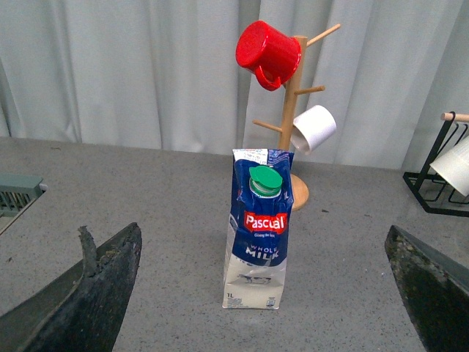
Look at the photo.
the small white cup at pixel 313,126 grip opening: 2.4 inches.
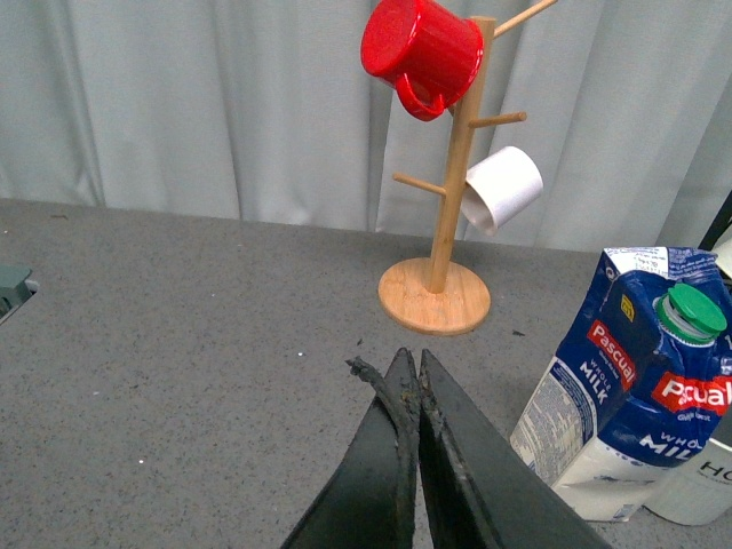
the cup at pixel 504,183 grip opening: 2.5 inches.
